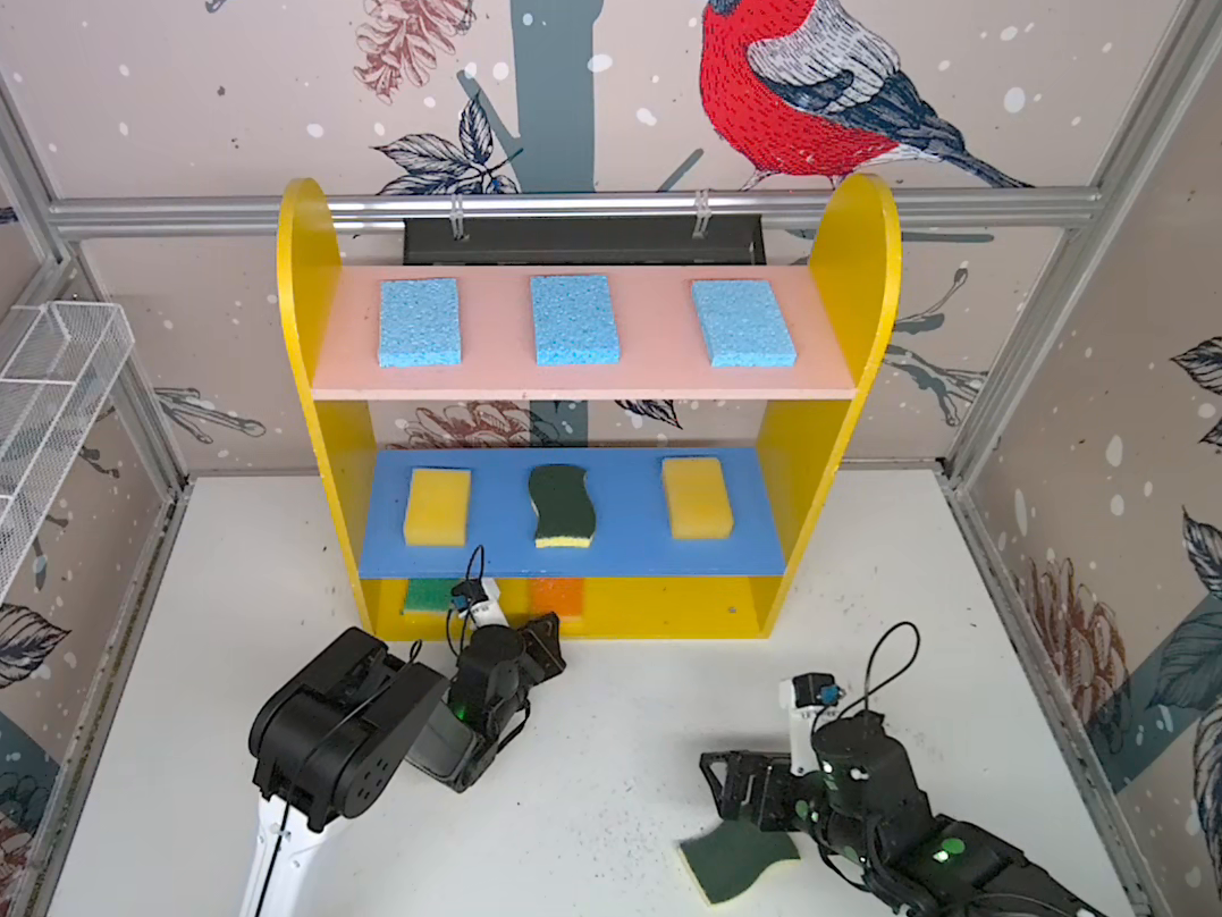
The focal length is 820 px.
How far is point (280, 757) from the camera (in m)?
0.579
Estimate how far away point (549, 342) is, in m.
0.755
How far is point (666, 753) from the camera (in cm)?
94.8
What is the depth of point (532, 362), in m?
0.757
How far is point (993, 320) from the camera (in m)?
1.085
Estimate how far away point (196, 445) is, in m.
1.236
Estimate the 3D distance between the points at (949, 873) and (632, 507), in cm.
50.5
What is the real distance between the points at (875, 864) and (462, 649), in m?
0.405
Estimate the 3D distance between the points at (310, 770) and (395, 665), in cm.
11.6
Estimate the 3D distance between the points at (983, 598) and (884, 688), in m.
0.479
